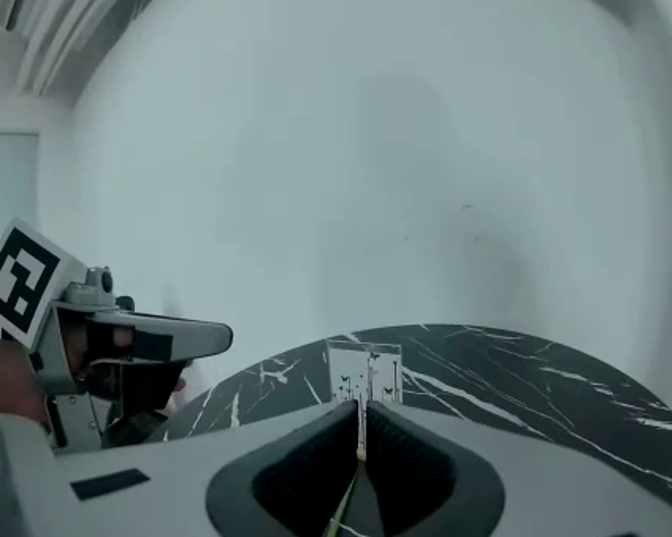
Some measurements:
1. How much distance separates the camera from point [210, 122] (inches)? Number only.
30.1
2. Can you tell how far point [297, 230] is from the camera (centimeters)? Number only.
68.0
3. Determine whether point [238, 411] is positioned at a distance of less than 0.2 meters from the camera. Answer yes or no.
no
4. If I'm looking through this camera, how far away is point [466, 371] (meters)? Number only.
0.350
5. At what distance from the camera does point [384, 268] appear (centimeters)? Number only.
60.2
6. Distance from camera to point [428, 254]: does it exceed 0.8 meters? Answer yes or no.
no
